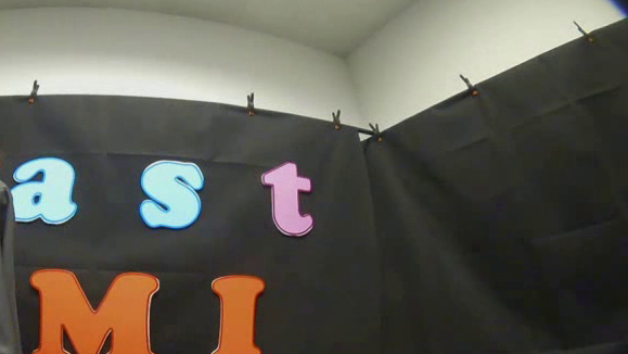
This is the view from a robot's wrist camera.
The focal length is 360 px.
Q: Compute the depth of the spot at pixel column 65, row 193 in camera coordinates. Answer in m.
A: Roughly 0.913 m from the viewpoint.
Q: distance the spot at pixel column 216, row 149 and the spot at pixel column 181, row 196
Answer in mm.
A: About 263 mm.
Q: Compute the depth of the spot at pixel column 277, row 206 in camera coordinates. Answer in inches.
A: I'd estimate 50.9 in.
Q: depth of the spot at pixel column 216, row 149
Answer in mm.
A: 1282 mm or so.
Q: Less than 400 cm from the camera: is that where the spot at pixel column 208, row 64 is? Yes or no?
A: Yes
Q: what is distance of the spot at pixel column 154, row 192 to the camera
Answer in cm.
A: Around 107.2 cm.
